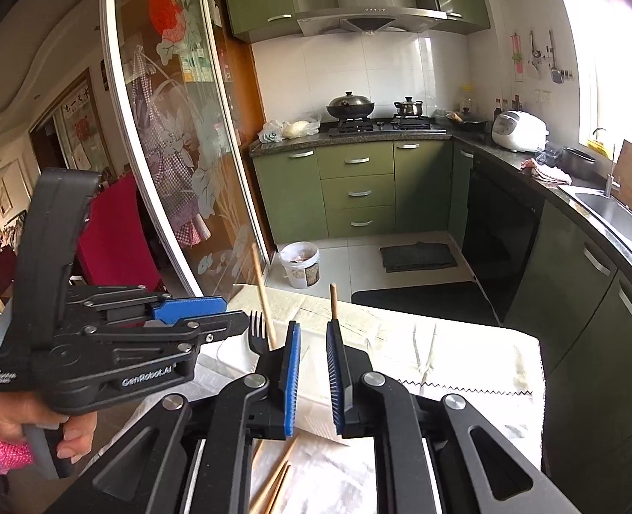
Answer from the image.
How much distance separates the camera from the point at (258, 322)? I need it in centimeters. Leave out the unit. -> 25.6
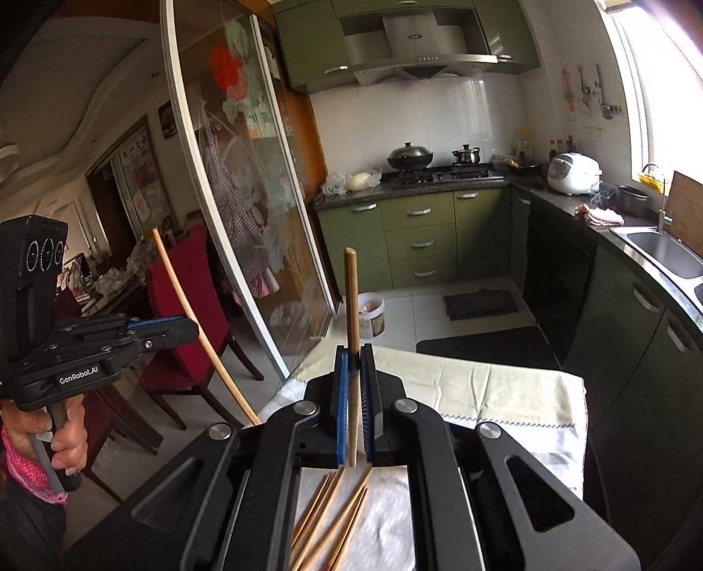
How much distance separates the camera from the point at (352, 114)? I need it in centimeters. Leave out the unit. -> 178.4
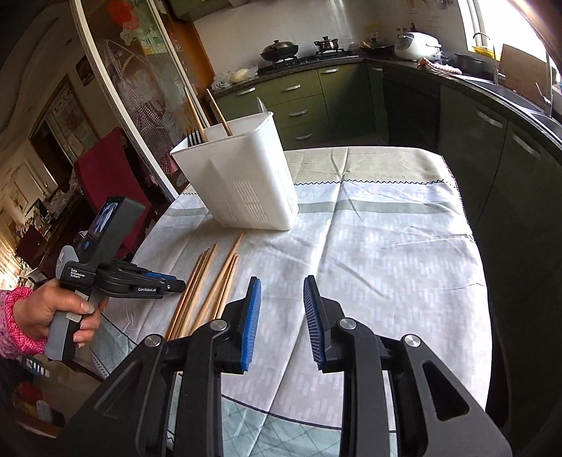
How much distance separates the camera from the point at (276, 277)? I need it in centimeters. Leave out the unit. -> 26.9
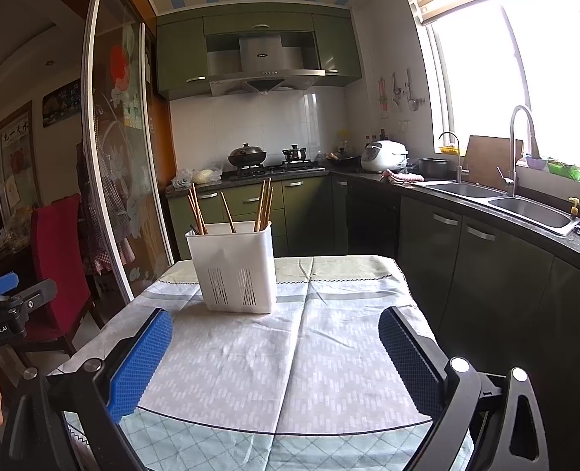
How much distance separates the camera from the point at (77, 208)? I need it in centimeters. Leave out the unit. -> 96.4
